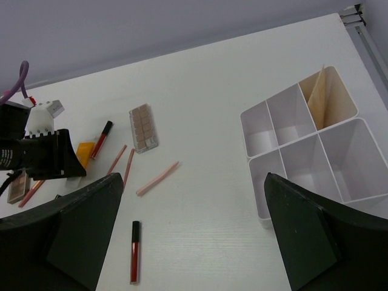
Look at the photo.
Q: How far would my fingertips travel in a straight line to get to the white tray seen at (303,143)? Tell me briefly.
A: Roughly 0.234 metres.
